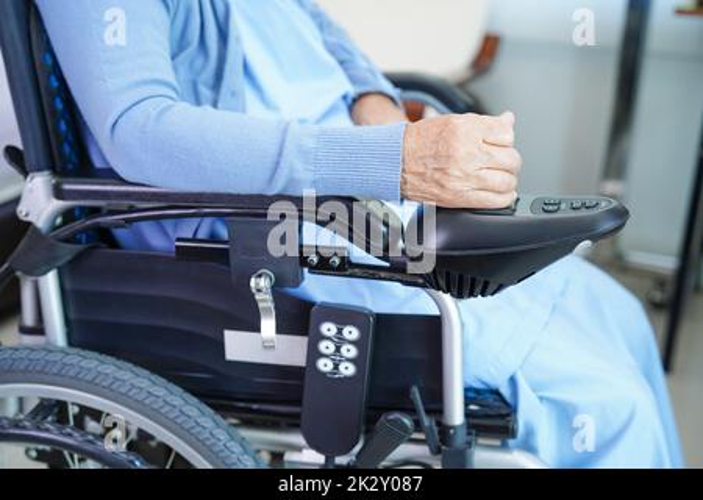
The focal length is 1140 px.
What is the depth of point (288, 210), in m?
1.021
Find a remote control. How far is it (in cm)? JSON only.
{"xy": [336, 378], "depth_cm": 108.9}
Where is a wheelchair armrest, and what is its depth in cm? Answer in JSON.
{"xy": [203, 205], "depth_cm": 103.6}
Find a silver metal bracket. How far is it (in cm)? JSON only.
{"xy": [266, 305], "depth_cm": 107.2}
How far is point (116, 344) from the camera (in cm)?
118.4
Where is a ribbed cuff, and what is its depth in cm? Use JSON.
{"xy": [360, 161], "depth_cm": 100.9}
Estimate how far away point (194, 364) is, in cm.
117.8
